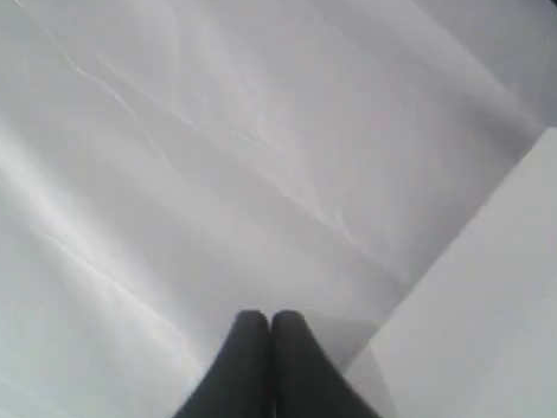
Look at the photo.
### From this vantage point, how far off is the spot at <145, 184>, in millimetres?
792 millimetres

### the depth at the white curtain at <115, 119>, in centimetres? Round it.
77 centimetres

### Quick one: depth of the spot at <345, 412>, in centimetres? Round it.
8 centimetres

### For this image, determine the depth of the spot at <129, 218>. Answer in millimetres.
803 millimetres

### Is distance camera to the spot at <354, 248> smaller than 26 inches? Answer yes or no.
no

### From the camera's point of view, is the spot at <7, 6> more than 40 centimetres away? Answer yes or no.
yes

